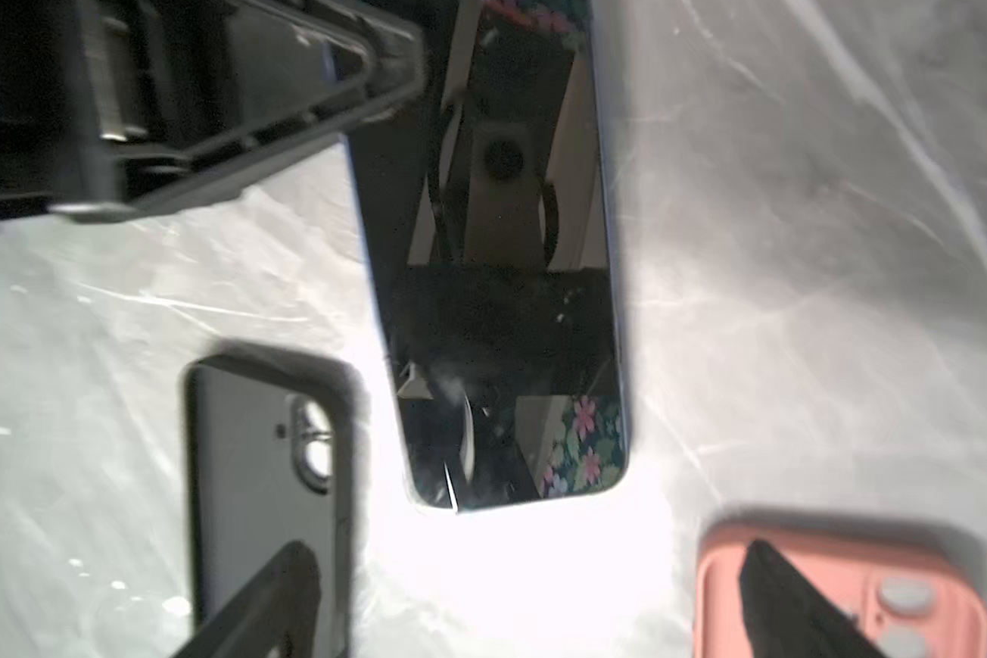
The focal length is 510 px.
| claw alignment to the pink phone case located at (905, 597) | 11.7 cm right, 6.2 cm down. |
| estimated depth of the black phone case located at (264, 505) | 21.3 cm. |
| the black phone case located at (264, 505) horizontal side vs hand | Left. |
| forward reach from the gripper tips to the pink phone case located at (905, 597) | 3.3 cm. |
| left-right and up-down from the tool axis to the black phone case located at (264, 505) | 10.6 cm left, 8.8 cm down. |
